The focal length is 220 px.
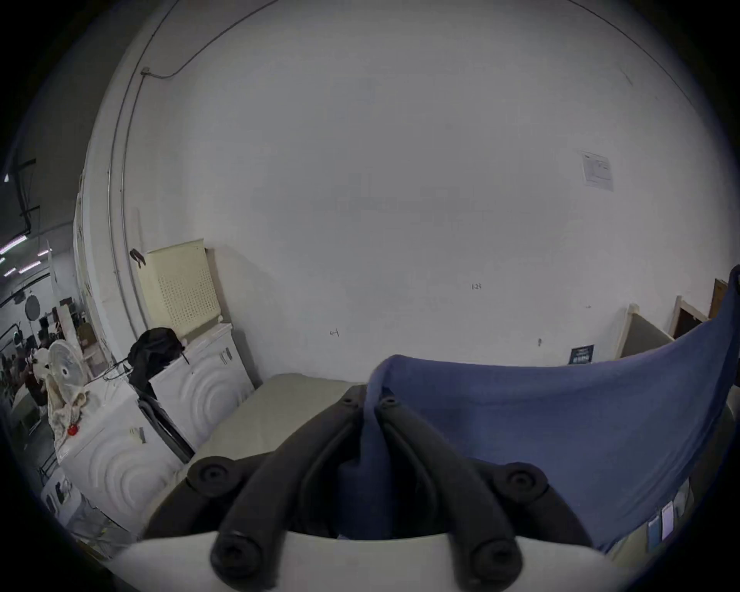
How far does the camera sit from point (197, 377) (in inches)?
30.50

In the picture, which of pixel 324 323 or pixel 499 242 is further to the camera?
pixel 324 323

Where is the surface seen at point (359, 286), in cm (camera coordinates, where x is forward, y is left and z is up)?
(91.3, 4.5, 4.3)

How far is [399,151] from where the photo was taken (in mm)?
703

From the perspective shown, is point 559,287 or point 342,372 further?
point 342,372

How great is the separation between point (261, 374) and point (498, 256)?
146.5 centimetres

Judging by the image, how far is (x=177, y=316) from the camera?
779mm

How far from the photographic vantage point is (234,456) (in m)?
0.593

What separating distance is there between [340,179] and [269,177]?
1.165 feet

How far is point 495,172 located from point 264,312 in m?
1.254

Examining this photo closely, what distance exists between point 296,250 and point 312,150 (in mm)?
448

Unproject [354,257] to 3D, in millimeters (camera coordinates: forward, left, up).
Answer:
(879, 66, 160)

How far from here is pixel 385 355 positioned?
990mm

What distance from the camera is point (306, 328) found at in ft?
3.439

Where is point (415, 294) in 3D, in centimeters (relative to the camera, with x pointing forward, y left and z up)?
(87.0, -18.2, 1.1)

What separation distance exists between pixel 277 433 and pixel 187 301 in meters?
0.766

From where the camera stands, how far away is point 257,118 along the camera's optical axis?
2.422 feet

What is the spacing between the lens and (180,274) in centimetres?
80.7

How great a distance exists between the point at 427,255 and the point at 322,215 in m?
0.452

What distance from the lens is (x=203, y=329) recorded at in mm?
937
